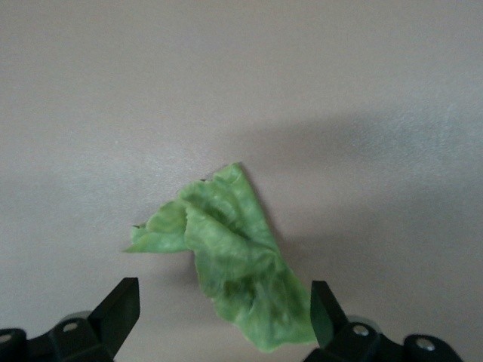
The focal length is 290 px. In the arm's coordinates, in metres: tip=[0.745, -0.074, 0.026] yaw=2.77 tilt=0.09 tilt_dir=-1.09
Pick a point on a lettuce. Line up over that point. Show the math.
Lettuce: at (226, 257)
Where the gripper would land: (227, 288)
Gap right in the image ≈ 0.001 m
Gap up in the image ≈ 0.020 m
Image right, in the arm's axes = (cos(yaw), sin(yaw)) = (cos(2.77), sin(2.77)) = (-0.932, 0.363)
Image up, in the arm's axes = (-sin(yaw), cos(yaw)) = (-0.363, -0.932)
Move = gap right × image right + gap up × image up = 0.001 × (-0.932, 0.363) + 0.020 × (-0.363, -0.932) = (-0.008, -0.018) m
Goal = tip + move = (0.745, -0.074) + (-0.008, -0.018) = (0.737, -0.092) m
Distance to move = √((-0.008)² + (-0.018)²) = 0.01970 m
Lined up to begin with (within 0.02 m)? 0.01970 < 0.02, so yes
